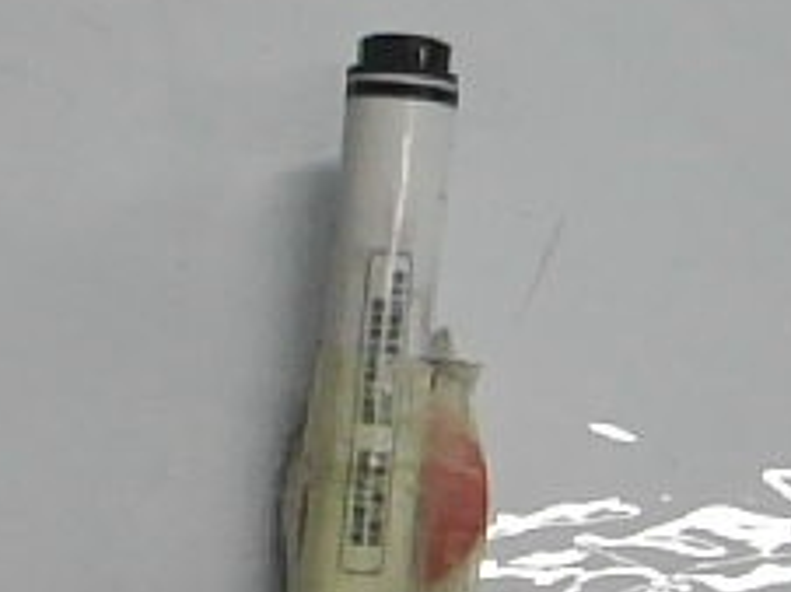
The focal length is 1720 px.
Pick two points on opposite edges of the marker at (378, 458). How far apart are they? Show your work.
Actual size ≈ 2.8 cm
Edge pixels: (295, 458), (481, 458)
Apparent size = 481 - 295 = 186 px
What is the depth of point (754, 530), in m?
0.26
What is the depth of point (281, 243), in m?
0.26
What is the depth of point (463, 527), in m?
0.25
